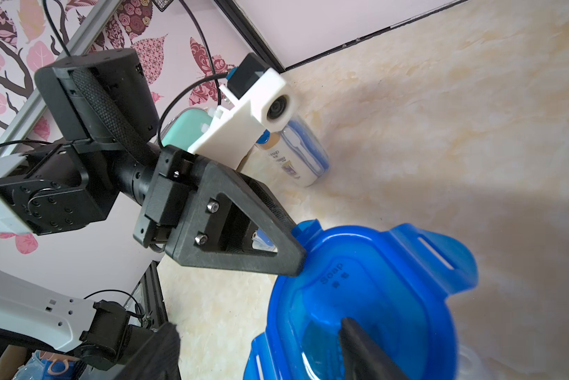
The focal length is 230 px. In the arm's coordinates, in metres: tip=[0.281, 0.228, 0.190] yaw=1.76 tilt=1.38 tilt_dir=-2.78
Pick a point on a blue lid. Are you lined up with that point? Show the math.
Blue lid: at (382, 279)
Where the gripper would land if lowered vertically: (309, 358)
Gap right in the picture ≈ 0.044 m
Gap up in the picture ≈ 0.023 m
Picture right, in the arm's axes = (cos(yaw), sin(yaw)) = (cos(1.76), sin(1.76)) = (-0.188, 0.982)
Picture up, in the arm's axes = (-sin(yaw), cos(yaw)) = (-0.982, -0.188)
Move = gap right * picture right + gap up * picture up = 0.044 * (-0.188, 0.982) + 0.023 * (-0.982, -0.188) = (-0.031, 0.039) m
New position = tip + move = (0.281, 0.228) + (-0.031, 0.039) = (0.250, 0.267) m
Distance to move = sqrt((-0.031)^2 + 0.039^2) = 0.050 m
Lined up (within 0.02 m)? 0.050 >= 0.02, so no
